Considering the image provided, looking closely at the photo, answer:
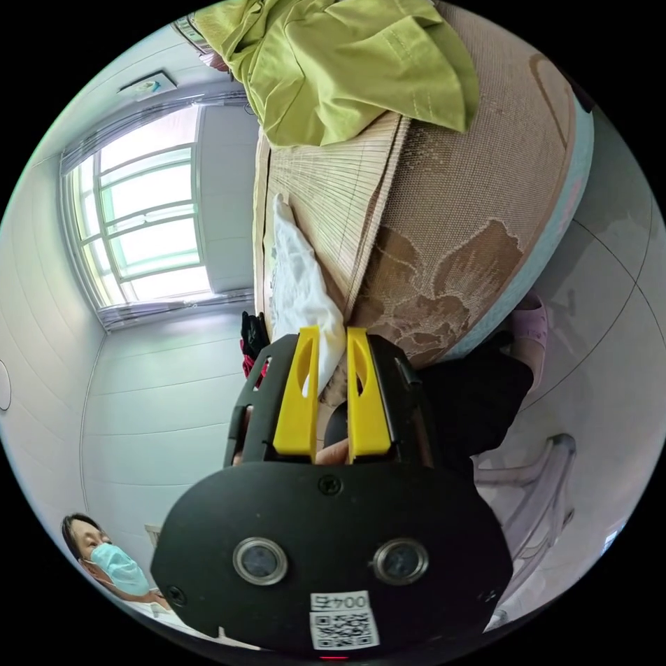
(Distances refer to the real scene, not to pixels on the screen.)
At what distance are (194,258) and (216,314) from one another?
1023 millimetres

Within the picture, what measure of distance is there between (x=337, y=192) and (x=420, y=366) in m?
0.31

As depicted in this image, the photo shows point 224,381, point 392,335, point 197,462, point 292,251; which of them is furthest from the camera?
point 224,381

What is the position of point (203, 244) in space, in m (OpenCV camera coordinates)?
(-1.861, -1.280, 2.316)

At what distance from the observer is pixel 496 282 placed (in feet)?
0.63

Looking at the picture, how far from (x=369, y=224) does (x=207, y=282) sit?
11.623ft

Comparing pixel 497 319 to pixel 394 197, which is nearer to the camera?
pixel 394 197

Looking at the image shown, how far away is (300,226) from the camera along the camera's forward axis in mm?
381

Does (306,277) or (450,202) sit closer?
(450,202)

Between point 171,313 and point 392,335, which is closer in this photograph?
point 392,335

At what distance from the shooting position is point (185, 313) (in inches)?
113.14

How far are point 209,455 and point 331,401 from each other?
239.3cm

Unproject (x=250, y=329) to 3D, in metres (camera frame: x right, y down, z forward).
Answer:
(-0.609, -0.027, 1.375)

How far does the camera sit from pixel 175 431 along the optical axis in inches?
70.95

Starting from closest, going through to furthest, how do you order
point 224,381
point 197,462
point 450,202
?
point 450,202 → point 197,462 → point 224,381

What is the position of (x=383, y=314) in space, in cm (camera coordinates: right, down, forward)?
(6.0, -2.2, 22.9)

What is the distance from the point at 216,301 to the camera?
298.9 centimetres

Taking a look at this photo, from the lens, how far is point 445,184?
0.12m

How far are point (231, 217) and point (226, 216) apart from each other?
0.07 metres

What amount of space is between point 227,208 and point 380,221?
2.85 meters

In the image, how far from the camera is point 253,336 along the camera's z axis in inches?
51.06

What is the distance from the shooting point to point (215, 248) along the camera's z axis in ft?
7.97

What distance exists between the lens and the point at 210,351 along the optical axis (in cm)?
264.3
